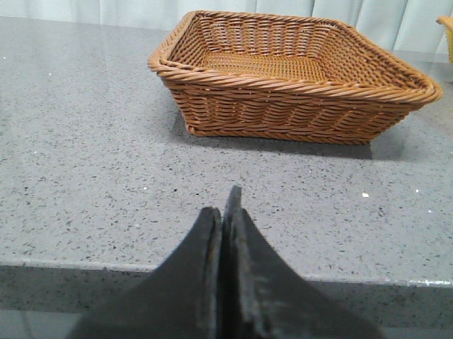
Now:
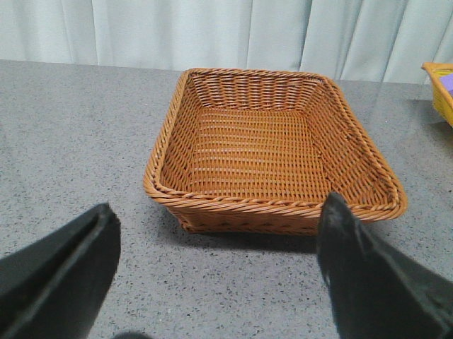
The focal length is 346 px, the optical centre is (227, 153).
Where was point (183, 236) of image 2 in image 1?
[190, 138]
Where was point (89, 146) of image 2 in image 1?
[88, 74]
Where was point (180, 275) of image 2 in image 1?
[188, 165]
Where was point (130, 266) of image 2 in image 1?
[131, 156]
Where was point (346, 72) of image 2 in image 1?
hidden
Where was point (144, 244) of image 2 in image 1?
[147, 141]
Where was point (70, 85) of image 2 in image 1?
[71, 35]
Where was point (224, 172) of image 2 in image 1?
hidden
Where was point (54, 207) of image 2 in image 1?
[47, 111]
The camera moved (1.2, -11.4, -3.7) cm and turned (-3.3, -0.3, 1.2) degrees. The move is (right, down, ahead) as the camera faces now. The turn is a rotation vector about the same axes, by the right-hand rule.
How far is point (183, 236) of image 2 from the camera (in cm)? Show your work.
In image 1: (190, 138)
Lens distortion: small
With the camera's turn undone = (190, 138) rotated by (3.3, 0.3, -1.2) degrees = (191, 119)
Shift in y = 119 - 236 = -117 px
Pixels from centre = 119 - 153 = -34 px
Depth = (focal length * move down - pixels from centre * move ahead) / shift = (346 * (-11.4) - (-34) * (-3.7)) / (-117) = (-3944.4 - 125.8) / (-117) = -4070.2 / (-117) = 34.8 cm
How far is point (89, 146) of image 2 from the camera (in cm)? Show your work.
In image 1: (88, 74)
Lens distortion: small
With the camera's turn undone = (88, 74) rotated by (3.3, 0.3, -1.2) degrees = (86, 56)
Shift in y = 56 - 146 = -90 px
Pixels from centre = 56 - 153 = -97 px
Depth = (focal length * move down - pixels from centre * move ahead) / shift = (346 * (-11.4) - (-97) * (-3.7)) / (-90) = (-3944.4 - 358.9) / (-90) = -4303.3 / (-90) = 47.8 cm
